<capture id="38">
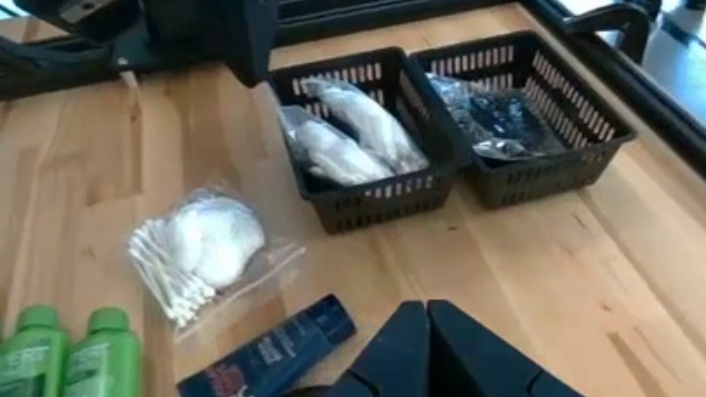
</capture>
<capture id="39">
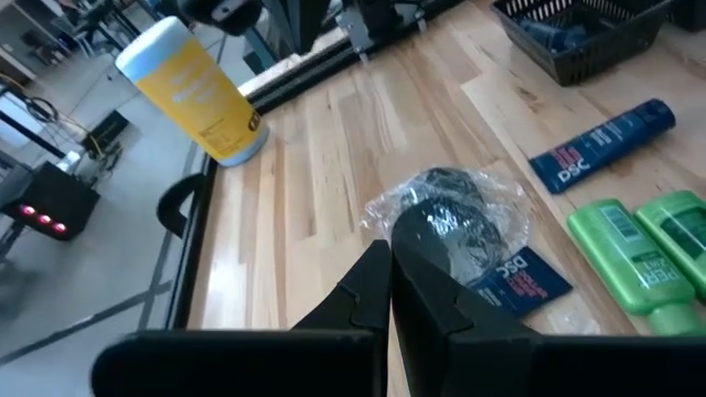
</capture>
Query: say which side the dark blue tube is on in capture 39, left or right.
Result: Right.
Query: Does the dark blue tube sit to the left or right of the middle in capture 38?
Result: Left.
